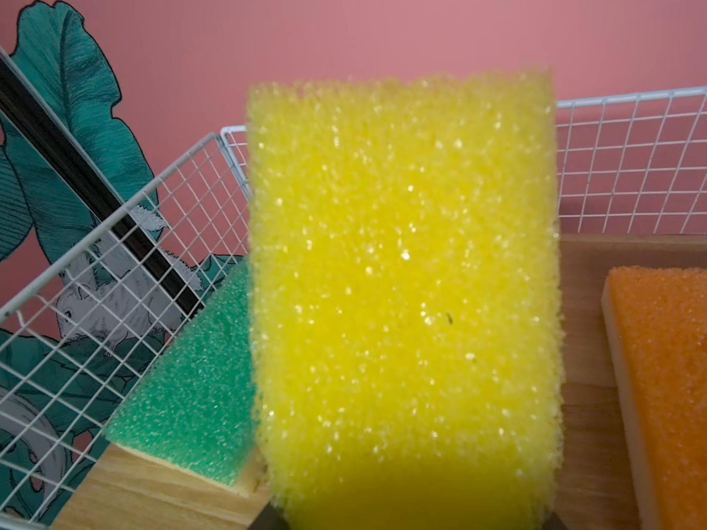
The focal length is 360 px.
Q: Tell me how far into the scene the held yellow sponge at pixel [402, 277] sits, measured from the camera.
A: 7.2 cm
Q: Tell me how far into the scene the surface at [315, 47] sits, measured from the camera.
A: 41.1 cm
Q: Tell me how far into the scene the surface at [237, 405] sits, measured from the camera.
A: 15.0 cm
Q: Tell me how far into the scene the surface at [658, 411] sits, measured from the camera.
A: 9.9 cm
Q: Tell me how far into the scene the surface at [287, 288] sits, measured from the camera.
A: 7.6 cm
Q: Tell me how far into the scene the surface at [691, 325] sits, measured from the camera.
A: 11.6 cm
